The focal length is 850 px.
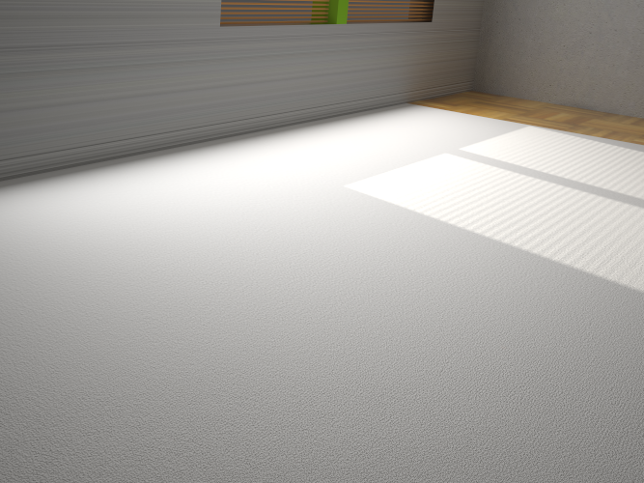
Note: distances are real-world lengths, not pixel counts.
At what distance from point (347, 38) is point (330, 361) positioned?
13.2 feet

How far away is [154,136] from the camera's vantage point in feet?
15.1

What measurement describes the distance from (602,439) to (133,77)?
308 cm

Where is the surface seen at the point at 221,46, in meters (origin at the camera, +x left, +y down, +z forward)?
(0.58, -1.12, 4.88)

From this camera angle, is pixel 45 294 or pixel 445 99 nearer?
pixel 45 294

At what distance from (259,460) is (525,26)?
666cm

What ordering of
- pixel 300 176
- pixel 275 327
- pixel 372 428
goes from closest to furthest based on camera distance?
pixel 372 428 → pixel 275 327 → pixel 300 176

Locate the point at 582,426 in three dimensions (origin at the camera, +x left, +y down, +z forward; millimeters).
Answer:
(-656, 464, 2176)

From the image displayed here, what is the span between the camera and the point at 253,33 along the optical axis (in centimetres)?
510

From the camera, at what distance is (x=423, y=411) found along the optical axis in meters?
2.18

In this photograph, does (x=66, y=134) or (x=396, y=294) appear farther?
(x=66, y=134)

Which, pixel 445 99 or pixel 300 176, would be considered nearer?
pixel 300 176

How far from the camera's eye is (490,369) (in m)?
2.44

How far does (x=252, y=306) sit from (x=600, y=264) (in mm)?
1512

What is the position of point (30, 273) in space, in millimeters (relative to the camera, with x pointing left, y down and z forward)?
(959, 105, 2824)

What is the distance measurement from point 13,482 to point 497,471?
3.40 ft

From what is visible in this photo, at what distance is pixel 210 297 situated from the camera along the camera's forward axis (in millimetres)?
2766

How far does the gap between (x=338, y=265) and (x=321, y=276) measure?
0.48 ft

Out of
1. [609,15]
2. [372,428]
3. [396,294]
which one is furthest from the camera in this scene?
[609,15]

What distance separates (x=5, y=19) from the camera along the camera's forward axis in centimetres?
363

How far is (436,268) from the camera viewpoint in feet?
10.6

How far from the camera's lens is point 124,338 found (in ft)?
7.97

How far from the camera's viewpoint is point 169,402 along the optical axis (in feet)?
6.95
